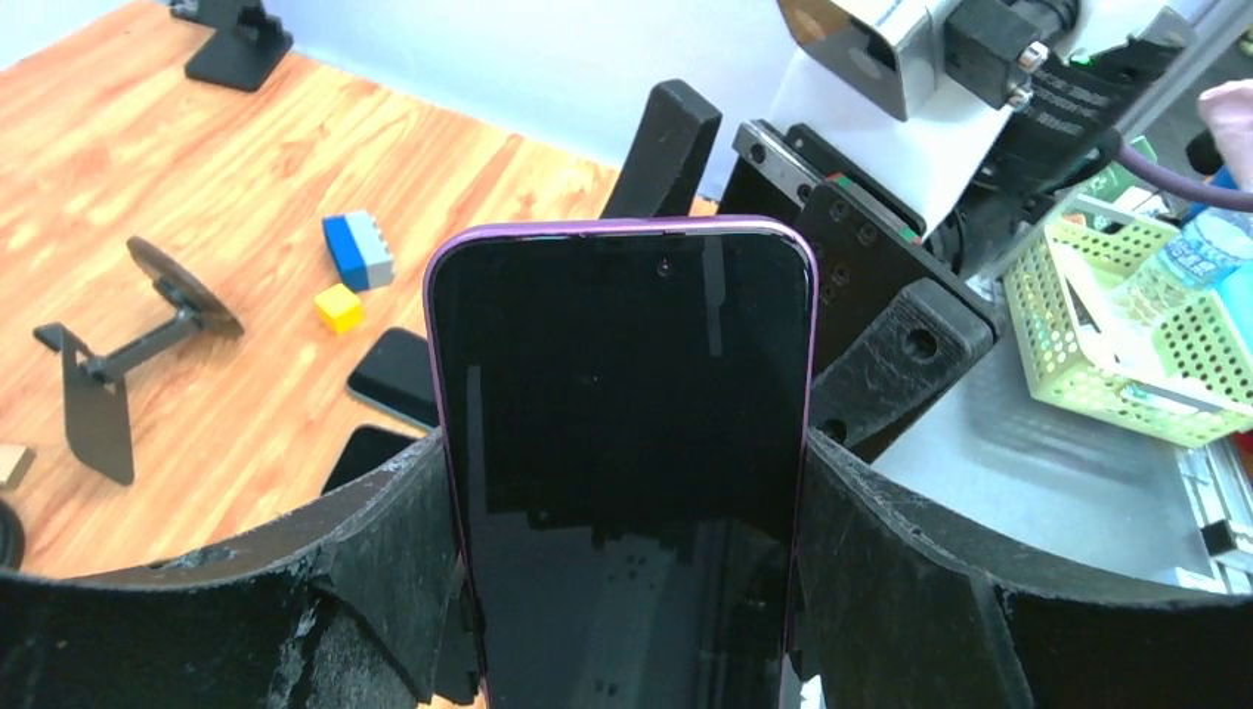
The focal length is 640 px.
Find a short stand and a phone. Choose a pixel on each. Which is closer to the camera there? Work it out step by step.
Short stand: pixel (93, 375), depth ≈ 41.5 cm
Phone: pixel (619, 328), depth ≈ 11.5 cm
Compare the depths: 11.5 < 41.5
Closer: phone
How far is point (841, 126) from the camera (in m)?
0.176
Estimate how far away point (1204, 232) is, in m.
0.641
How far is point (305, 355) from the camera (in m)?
0.504
